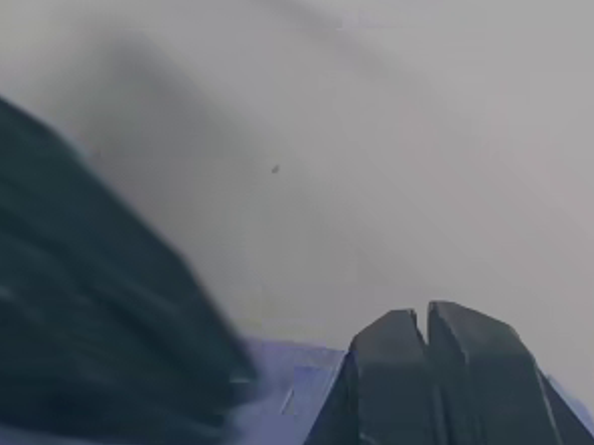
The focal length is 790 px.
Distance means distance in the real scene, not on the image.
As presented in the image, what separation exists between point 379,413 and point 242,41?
111 millimetres

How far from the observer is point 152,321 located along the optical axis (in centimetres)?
9.1

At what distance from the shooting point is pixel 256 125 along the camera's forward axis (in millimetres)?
144

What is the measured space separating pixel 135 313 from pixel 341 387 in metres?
0.03

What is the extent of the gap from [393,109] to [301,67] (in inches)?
0.88

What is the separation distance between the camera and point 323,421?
76 mm

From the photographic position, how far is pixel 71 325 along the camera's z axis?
8.6 cm

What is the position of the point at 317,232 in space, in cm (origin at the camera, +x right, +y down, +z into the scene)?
(0.3, 0.2, 12.5)

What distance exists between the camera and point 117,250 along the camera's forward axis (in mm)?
94

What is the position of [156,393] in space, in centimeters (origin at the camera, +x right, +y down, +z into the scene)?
(-1.6, 1.9, 9.0)

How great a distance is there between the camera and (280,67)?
15.6cm

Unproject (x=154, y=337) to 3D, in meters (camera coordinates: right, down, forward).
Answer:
(-0.016, 0.013, 0.091)

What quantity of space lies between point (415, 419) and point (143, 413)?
0.118 ft

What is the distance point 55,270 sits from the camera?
88 millimetres

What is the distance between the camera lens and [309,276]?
0.388 feet

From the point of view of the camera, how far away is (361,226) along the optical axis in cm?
12.5
